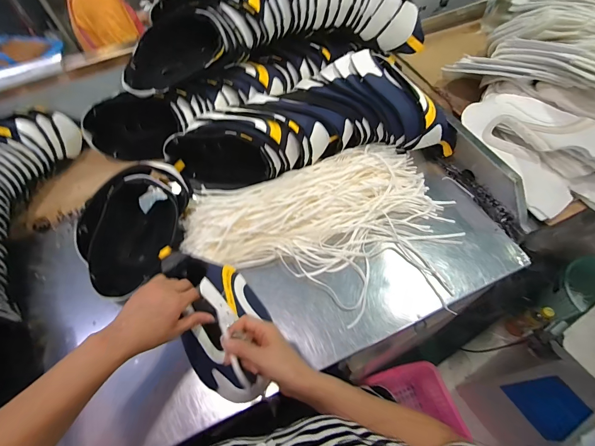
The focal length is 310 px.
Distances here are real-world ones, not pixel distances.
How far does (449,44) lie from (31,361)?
1335 mm

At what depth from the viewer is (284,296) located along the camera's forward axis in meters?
0.56

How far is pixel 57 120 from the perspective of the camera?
0.71 meters

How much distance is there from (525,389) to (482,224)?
0.45m

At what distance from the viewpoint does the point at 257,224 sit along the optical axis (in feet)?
1.95

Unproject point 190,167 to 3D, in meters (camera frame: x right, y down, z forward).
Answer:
(-0.241, -0.125, 0.703)

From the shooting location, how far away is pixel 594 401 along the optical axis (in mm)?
567

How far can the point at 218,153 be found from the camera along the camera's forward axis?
0.70 metres

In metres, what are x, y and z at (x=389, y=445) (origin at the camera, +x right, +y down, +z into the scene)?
(0.085, 0.205, 0.287)

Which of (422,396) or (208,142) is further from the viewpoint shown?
(422,396)

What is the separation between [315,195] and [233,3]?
1.339 feet

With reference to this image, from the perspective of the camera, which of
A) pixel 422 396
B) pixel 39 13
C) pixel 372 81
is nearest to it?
pixel 372 81

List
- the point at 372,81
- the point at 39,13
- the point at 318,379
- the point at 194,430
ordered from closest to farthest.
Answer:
1. the point at 318,379
2. the point at 194,430
3. the point at 372,81
4. the point at 39,13

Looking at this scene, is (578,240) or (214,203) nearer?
(214,203)

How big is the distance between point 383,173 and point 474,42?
65.1 cm

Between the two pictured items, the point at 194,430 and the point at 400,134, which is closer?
the point at 194,430

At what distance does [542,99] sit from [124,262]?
88.9 centimetres

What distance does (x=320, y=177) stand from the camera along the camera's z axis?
0.63m

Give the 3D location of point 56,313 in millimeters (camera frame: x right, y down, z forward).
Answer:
(-462, 174, 598)

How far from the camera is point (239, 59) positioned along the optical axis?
0.67m

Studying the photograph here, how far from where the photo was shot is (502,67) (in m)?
0.66

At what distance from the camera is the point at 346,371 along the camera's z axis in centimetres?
69.0

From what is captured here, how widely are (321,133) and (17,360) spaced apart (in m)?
0.66
